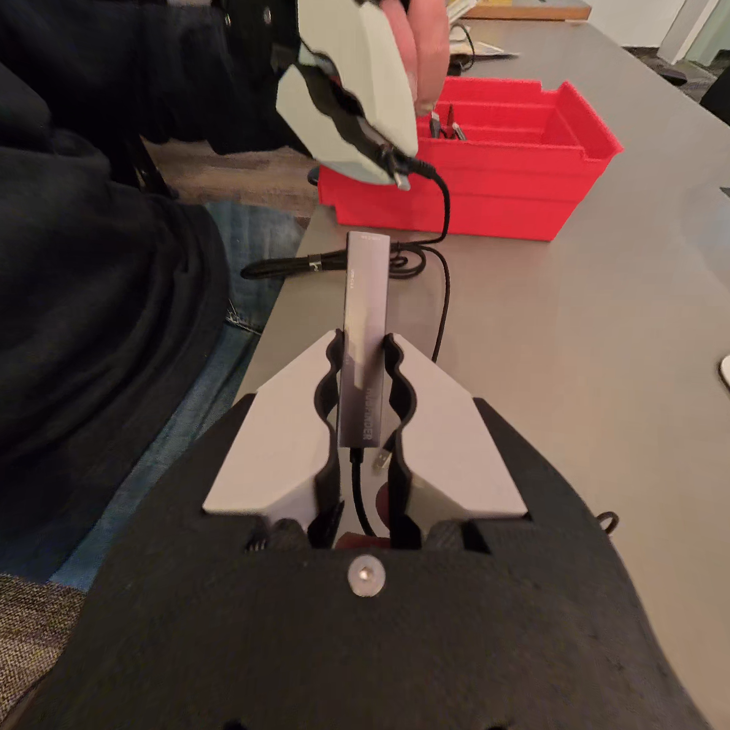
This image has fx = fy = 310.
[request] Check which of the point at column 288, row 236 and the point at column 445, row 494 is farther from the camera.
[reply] point at column 288, row 236
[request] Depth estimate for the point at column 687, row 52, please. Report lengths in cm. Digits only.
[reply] 336.0
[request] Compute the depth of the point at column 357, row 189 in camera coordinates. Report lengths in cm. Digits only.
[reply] 34.4
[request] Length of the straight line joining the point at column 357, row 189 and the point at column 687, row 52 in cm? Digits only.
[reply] 567.2
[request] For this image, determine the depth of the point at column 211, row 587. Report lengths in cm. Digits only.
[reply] 4.8
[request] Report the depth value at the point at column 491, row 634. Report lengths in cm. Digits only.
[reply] 4.4
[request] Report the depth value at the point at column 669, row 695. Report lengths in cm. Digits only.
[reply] 4.1
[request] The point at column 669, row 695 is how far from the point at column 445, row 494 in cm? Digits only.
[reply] 3.8
